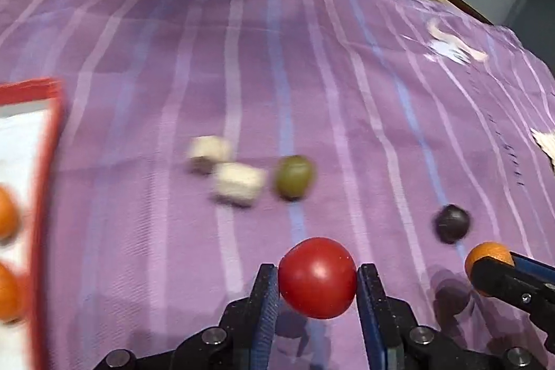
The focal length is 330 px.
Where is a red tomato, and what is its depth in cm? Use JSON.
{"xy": [318, 277], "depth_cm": 10.8}
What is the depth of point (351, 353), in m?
0.168
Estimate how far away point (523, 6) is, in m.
1.322
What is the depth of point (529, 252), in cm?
25.3
